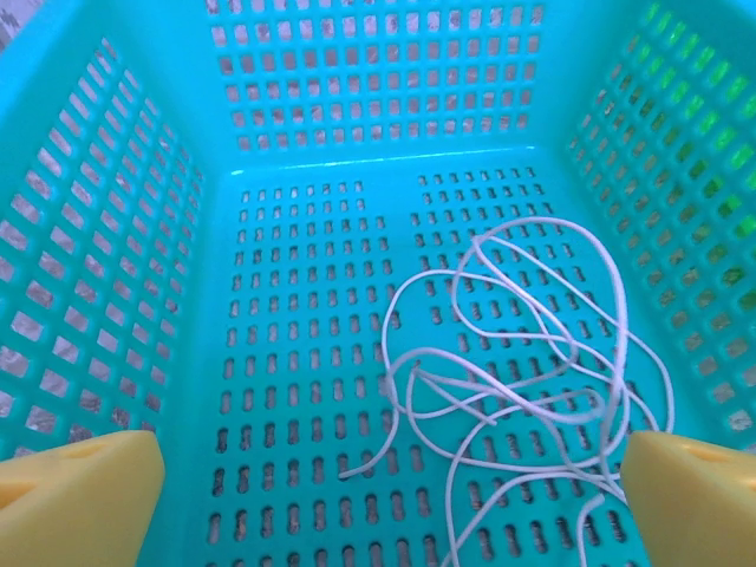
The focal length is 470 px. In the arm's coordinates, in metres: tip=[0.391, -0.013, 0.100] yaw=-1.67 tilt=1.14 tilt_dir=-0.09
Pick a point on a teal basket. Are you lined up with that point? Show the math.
Teal basket: at (232, 171)
Going straight down, the gripper lands at: (394, 540)
Error right in the image ≈ -0.092 m
Error up in the image ≈ 0.190 m
Image right, in the arm's axes = (cos(yaw), sin(yaw)) = (cos(-1.67), sin(-1.67)) = (-0.099, -0.995)
Image up, in the arm's axes = (-sin(yaw), cos(yaw)) = (0.995, -0.099)
Move = error right · image right + error up · image up = -0.092 · (-0.099, -0.995) + 0.190 · (0.995, -0.099) = (0.198, 0.073) m
New position = tip + move = (0.391, -0.013) + (0.198, 0.073) = (0.589, 0.060) m
Distance to move = √(0.198² + 0.073²) = 0.211 m
Lined up (within 0.02 m)? 0.211 ≥ 0.02, so no
